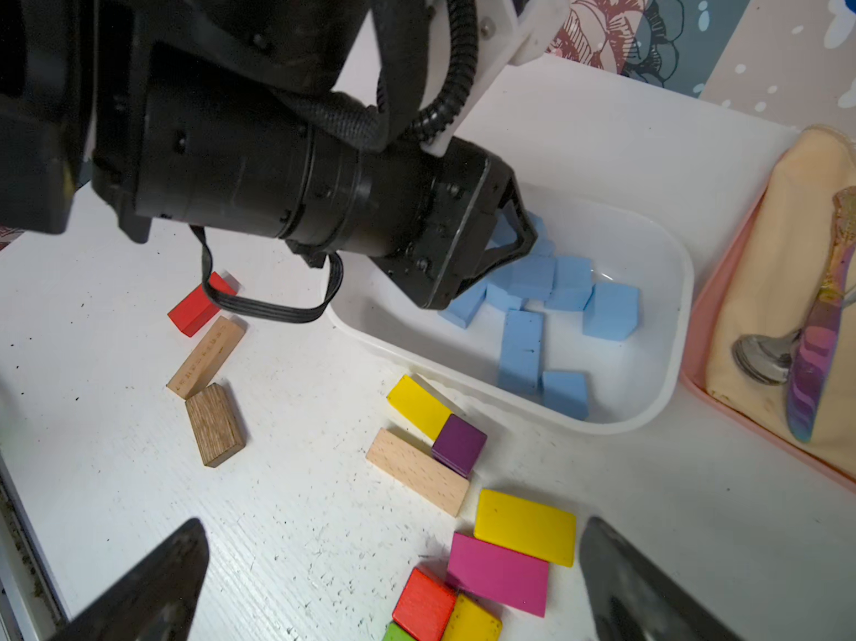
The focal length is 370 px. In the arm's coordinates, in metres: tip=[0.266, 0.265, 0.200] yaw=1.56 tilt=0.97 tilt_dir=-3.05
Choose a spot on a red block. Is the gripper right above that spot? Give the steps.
Red block: pixel (428, 598)
Going straight down, the gripper lands at: (432, 543)
Error right in the picture ~ -0.002 m
Error up in the picture ~ -0.027 m
Picture right, in the arm's axes = (cos(yaw), sin(yaw)) = (cos(1.56), sin(1.56)) = (0.011, 1.000)
Picture up, in the arm's axes = (-sin(yaw), cos(yaw)) = (-1.000, 0.011)
Move = error right * picture right + error up * picture up = -0.002 * (0.011, 1.000) + (-0.027) * (-1.000, 0.011) = (0.027, -0.002) m
Target = tip + move = (0.266, 0.265) + (0.027, -0.002) = (0.293, 0.263) m
Distance to move = sqrt(0.027**2 + (-0.002)**2) = 0.027 m
Lined up (within 0.02 m)? 0.027 >= 0.02, so no
